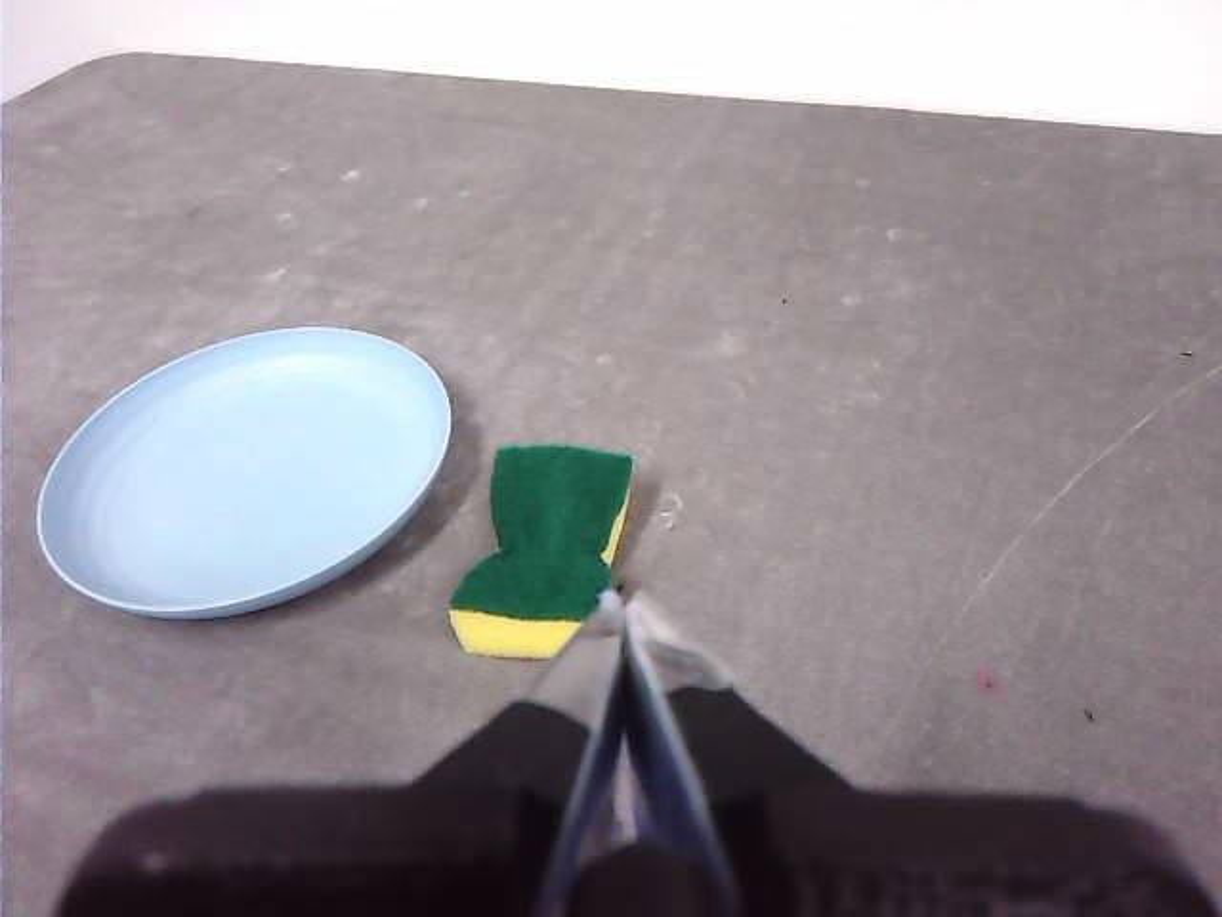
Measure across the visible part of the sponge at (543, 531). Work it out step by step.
Actual size ≈ 10.2 cm
Edges: (517, 656), (562, 445)
Apparent size = √((562 − 517)² + (656 − 445)²) = 216 px
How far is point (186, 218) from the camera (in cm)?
66.2
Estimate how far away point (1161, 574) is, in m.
0.382
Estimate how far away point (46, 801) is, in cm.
33.8
